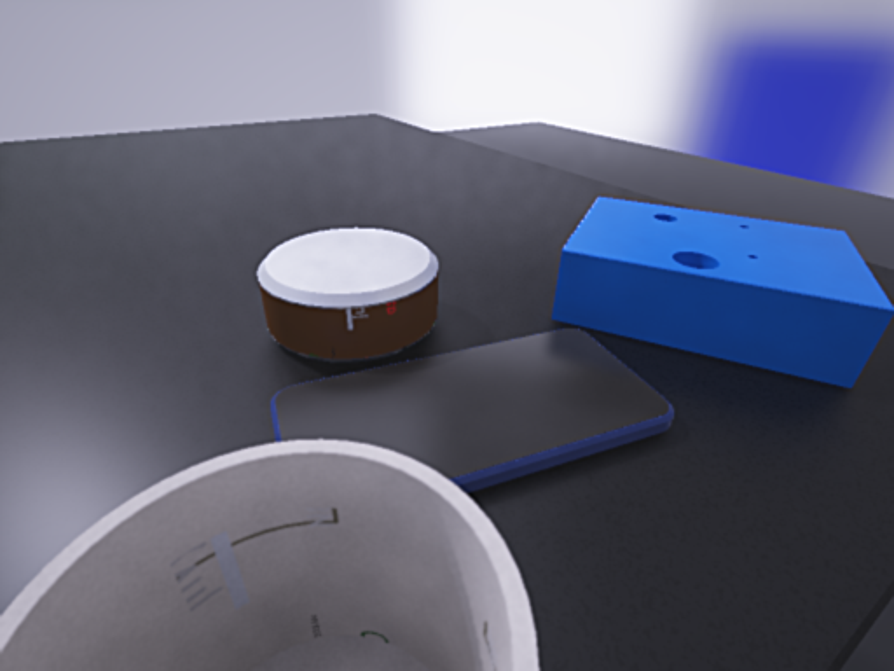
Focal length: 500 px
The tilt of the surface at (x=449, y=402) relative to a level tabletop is 0 deg.
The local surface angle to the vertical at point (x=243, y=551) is 0 deg.
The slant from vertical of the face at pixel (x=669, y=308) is 0 deg.
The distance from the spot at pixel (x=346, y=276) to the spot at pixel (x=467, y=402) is 0.079 metres.
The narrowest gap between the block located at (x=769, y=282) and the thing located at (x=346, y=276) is 0.060 metres.
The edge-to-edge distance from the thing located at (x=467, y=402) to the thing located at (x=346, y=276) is 0.011 metres.
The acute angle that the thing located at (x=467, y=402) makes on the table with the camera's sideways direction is 22 deg.
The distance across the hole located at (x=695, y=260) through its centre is 0.021 metres.
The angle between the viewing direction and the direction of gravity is 58 deg.
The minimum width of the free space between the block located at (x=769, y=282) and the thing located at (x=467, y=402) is 0.016 metres.
